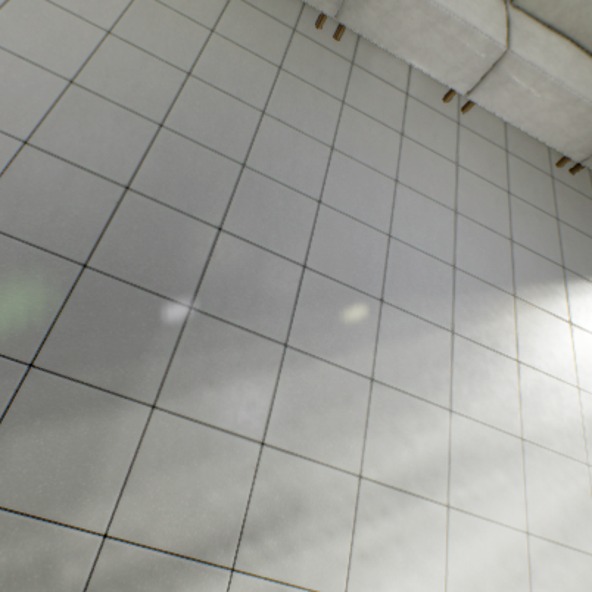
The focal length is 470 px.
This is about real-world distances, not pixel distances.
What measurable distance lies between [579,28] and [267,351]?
3763mm

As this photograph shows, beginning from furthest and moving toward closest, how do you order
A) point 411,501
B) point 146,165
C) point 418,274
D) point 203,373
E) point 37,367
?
point 418,274
point 146,165
point 411,501
point 203,373
point 37,367

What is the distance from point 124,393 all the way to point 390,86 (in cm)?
314

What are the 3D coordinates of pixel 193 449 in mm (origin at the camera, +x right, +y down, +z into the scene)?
(-427, 641, 1921)

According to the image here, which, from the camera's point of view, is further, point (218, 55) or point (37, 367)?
point (218, 55)

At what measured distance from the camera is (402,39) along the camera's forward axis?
361 centimetres

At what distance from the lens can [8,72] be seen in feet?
7.78

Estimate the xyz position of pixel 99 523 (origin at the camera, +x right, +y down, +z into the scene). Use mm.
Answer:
(-718, 831, 1666)

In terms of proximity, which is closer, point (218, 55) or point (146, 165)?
point (146, 165)

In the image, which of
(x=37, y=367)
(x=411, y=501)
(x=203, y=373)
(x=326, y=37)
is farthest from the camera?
(x=326, y=37)

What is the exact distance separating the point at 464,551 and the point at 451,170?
102 inches

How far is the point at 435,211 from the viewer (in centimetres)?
331

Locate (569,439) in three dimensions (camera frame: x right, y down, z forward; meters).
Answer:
(1.64, 0.87, 2.86)

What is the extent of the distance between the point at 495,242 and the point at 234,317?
2134 millimetres

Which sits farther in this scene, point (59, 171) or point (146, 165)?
point (146, 165)

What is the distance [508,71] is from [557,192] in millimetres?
1119

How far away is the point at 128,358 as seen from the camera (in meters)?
1.98

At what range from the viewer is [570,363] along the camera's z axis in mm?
3187

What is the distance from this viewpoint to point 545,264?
3578mm

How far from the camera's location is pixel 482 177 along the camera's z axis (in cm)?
375

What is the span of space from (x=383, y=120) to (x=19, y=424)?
10.0 ft

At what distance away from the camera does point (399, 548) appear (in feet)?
6.90

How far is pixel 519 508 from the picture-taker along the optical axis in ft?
8.13
